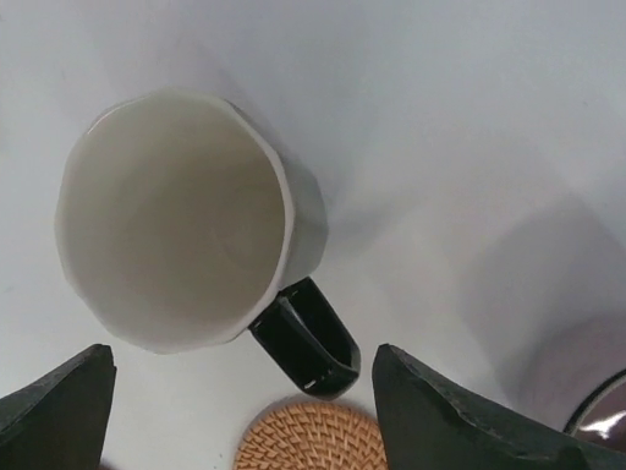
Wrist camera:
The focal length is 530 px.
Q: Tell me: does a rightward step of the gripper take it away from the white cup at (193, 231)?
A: yep
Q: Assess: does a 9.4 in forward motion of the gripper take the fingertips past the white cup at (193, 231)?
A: yep
